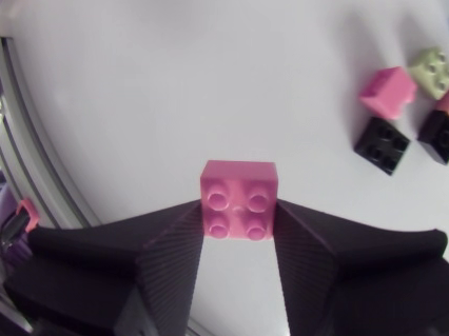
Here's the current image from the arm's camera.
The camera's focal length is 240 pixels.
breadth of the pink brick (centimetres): 3.1
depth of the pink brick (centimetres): 9.4
